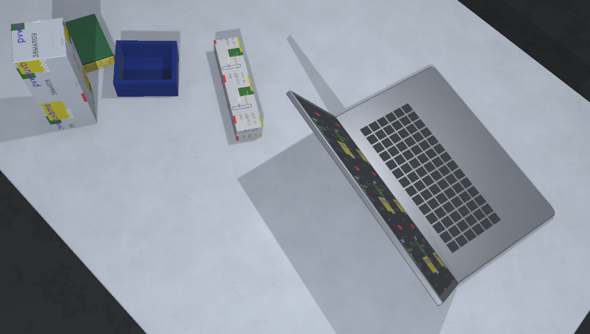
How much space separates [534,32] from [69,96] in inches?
67.50

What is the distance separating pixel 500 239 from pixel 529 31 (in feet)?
4.371

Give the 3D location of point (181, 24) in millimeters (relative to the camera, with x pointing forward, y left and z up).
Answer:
(1024, 215, 272)

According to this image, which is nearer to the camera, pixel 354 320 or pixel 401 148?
pixel 354 320

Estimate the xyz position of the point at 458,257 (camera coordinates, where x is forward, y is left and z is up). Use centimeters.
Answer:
(88.1, -26.8, -14.7)

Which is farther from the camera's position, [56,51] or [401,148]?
[401,148]

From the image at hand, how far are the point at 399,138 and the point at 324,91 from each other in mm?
164

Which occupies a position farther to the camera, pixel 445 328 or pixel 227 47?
pixel 227 47

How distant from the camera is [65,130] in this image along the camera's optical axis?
90.7 cm

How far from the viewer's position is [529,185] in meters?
0.952

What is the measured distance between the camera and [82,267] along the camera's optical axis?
143.9 centimetres

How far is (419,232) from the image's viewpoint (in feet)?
2.865

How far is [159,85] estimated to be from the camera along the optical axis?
3.025ft

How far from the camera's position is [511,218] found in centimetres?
92.1

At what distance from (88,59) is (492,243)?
2.485 ft

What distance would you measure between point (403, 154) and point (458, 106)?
156 millimetres

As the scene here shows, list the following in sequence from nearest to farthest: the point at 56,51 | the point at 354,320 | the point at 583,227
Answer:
1. the point at 56,51
2. the point at 354,320
3. the point at 583,227

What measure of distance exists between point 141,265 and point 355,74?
518 mm

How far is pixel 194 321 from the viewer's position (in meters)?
0.803

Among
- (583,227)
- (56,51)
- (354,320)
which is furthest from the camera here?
(583,227)

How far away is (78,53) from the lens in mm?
937

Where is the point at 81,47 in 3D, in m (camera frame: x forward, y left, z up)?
(0.943, 0.375, 0.209)

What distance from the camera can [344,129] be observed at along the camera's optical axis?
0.940 metres
